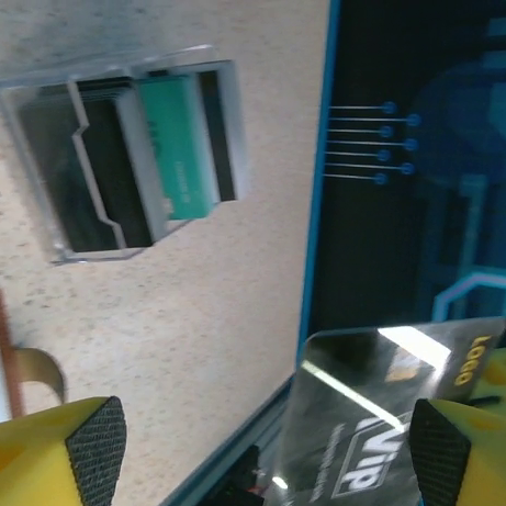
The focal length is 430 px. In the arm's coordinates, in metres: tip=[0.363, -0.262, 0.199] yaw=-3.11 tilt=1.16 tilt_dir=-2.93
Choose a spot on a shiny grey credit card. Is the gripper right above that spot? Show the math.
Shiny grey credit card: at (382, 428)
Where the gripper would land: (267, 419)
Error right in the image ≈ 0.023 m
Error up in the image ≈ -0.012 m
Image right, in the arm's axes = (cos(yaw), sin(yaw)) = (cos(-3.11), sin(-3.11)) = (-1.000, -0.032)
Image up, in the arm's axes = (-sin(yaw), cos(yaw)) = (0.032, -1.000)
Move = error right · image right + error up · image up = 0.023 · (-1.000, -0.032) + (-0.012) · (0.032, -1.000) = (-0.023, 0.011) m
New position = tip + move = (0.363, -0.262) + (-0.023, 0.011) = (0.340, -0.251) m
Length of the move = √((-0.023)² + 0.011²) = 0.025 m
Lined up (within 0.02 m)? 0.025 ≥ 0.02, so no
